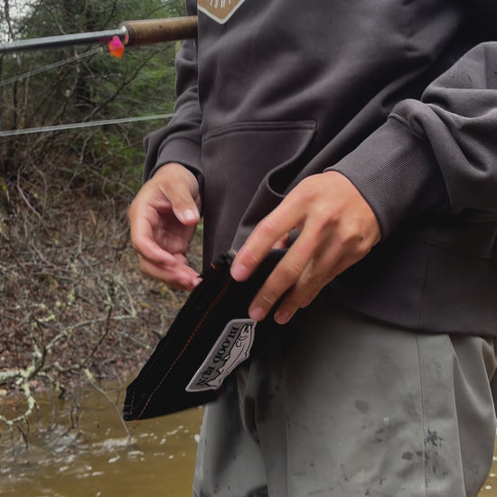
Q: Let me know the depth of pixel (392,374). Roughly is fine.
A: Approximately 95 cm
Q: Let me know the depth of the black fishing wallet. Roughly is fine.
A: Approximately 98 cm
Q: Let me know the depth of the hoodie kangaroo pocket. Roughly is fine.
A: Approximately 108 cm
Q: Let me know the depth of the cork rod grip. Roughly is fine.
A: Approximately 135 cm
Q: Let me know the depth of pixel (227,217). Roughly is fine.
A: Approximately 111 cm
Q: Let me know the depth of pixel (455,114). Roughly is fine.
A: Approximately 92 cm
